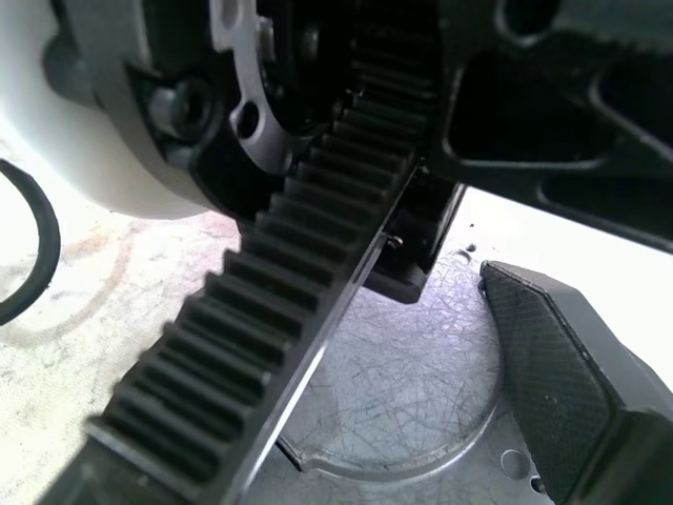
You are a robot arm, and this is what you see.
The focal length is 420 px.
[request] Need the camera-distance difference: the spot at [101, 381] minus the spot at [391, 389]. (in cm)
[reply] 3.2 cm
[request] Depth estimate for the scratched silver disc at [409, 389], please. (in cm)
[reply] 9.1 cm
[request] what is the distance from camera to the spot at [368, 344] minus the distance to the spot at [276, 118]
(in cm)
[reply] 3.3 cm
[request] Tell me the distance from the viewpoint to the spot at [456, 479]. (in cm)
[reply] 8.2 cm
